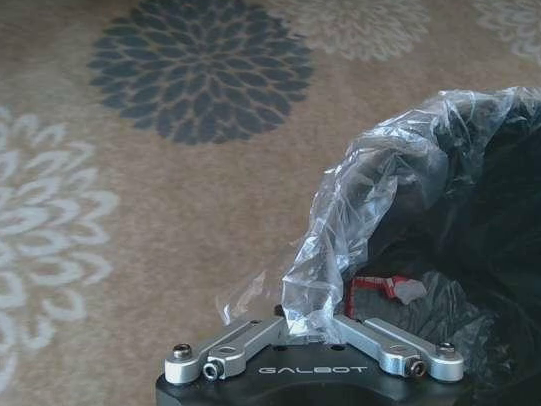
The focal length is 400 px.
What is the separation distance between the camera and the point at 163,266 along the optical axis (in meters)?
0.498

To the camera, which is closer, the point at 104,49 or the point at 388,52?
the point at 104,49

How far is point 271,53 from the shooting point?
2.346ft

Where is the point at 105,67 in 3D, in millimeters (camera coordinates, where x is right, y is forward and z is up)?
(-270, 659, 222)

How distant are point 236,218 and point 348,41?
434 mm

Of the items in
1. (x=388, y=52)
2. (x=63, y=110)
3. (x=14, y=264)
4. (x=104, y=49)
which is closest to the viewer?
(x=14, y=264)

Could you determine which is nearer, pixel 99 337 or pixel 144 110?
pixel 99 337

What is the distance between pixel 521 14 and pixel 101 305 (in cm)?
99.7

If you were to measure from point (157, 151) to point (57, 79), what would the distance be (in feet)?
0.705

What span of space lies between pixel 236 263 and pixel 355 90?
1.244 feet

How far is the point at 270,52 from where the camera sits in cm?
71.6

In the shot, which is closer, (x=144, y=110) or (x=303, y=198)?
(x=303, y=198)

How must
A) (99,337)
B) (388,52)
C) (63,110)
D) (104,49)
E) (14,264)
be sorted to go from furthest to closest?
(388,52), (104,49), (63,110), (14,264), (99,337)

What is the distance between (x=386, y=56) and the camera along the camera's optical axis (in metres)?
0.742

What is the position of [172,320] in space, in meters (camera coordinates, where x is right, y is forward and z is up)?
(-0.116, 0.465, -0.140)

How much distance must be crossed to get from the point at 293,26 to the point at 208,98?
0.246 m

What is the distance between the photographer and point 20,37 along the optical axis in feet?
2.211

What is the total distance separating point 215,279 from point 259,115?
0.282 meters

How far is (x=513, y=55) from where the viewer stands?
78.2 centimetres

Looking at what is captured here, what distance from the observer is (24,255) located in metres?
0.488

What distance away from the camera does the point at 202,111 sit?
633mm

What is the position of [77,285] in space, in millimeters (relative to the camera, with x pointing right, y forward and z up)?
(-233, 475, -100)

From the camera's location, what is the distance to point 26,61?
2.128 ft
